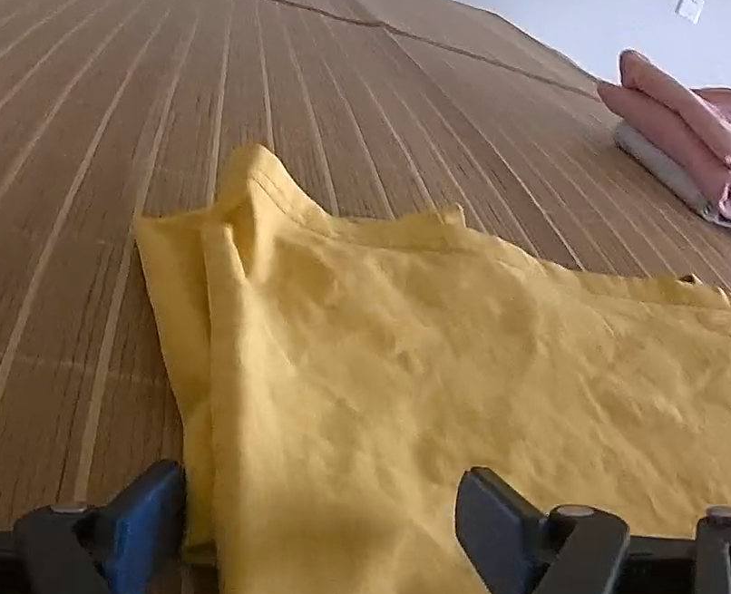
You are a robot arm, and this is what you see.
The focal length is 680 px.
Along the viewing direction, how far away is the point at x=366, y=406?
Approx. 18.2cm
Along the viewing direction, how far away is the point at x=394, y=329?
Approx. 21.2cm
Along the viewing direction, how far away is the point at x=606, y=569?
Approx. 8.2cm
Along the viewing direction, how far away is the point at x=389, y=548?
Approx. 14.5cm
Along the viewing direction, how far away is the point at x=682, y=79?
Approx. 197.2cm
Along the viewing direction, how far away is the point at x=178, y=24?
Approx. 50.6cm
